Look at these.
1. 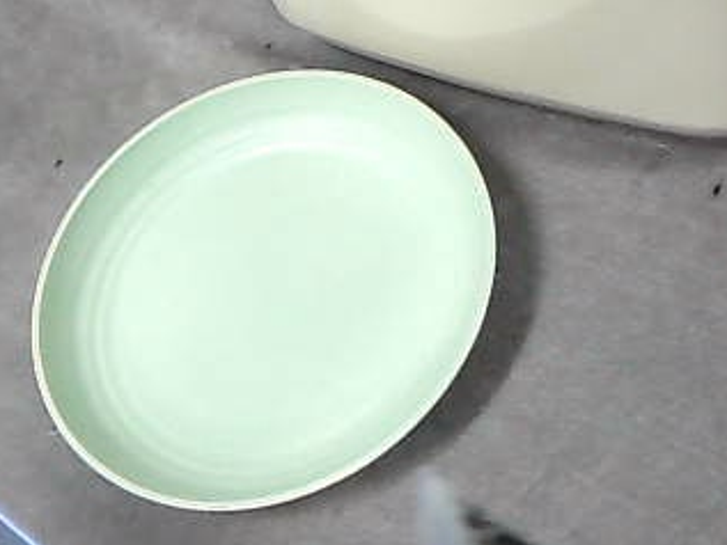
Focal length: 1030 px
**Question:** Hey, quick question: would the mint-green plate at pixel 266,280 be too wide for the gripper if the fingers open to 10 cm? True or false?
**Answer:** true

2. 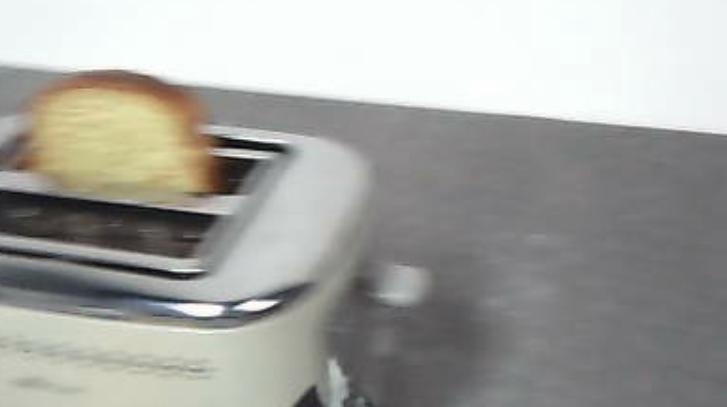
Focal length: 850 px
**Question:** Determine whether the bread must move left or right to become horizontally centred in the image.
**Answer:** right

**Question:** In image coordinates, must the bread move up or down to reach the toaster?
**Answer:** down

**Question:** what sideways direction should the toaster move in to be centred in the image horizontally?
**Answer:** right

